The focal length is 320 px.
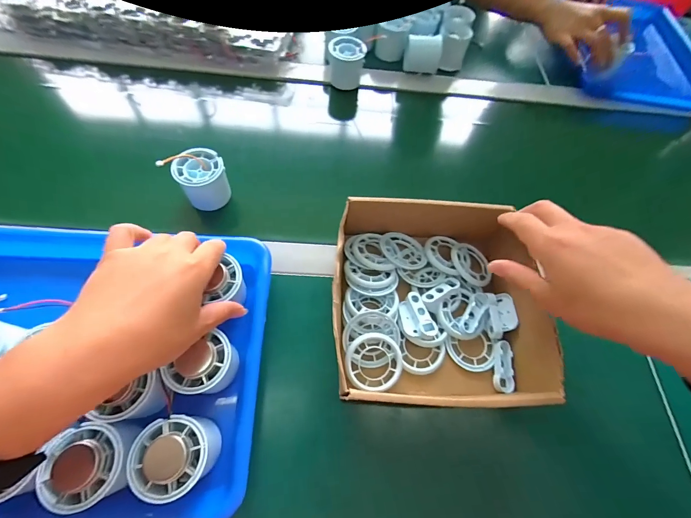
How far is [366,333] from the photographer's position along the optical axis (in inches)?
12.71

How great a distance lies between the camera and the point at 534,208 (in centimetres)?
28.8

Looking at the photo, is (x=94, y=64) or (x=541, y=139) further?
(x=541, y=139)

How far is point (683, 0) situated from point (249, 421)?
1968 millimetres

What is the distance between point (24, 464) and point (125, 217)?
7.361 feet

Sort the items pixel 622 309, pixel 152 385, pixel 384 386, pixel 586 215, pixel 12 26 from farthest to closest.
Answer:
pixel 586 215 > pixel 12 26 > pixel 384 386 > pixel 152 385 > pixel 622 309

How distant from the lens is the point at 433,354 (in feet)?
1.084

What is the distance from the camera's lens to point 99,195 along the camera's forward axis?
1.997m

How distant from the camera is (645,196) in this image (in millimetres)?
905

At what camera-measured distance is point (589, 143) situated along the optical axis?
1056mm

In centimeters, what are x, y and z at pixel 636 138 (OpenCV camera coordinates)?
(82.1, -34.1, 89.3)

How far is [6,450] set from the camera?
0.528 ft

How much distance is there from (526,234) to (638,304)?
9.0 cm

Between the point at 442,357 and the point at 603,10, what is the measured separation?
2.008ft

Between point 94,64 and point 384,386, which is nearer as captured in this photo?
point 384,386

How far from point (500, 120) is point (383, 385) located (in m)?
1.509

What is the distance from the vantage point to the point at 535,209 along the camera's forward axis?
28.5 cm

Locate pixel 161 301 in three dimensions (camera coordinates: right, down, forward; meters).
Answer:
(-0.122, 0.028, 0.210)

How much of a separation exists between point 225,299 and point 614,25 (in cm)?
73.9

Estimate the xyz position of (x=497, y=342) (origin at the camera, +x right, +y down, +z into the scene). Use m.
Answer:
(0.162, 0.089, 0.339)

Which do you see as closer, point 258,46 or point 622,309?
point 622,309

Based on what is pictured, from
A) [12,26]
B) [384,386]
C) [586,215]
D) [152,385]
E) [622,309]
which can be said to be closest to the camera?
[622,309]

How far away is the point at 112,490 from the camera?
0.741 feet
